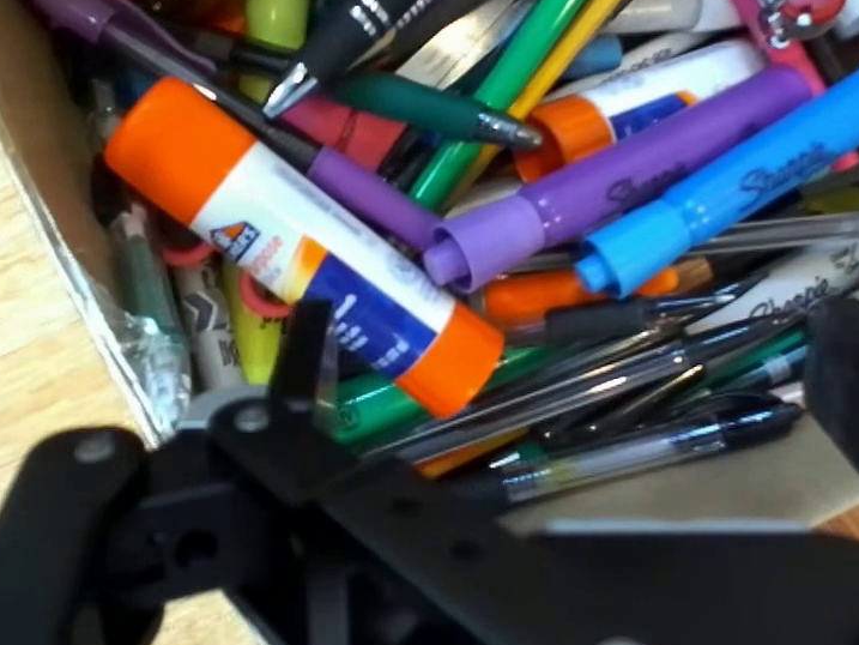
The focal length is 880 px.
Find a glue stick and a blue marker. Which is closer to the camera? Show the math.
Glue stick: at (307, 251), depth ≈ 20.3 cm
Blue marker: at (774, 160), depth ≈ 22.4 cm
Compare the depths: 20.3 < 22.4
Answer: glue stick
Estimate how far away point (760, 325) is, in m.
0.241
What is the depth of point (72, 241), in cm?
17.8
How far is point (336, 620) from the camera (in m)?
0.098
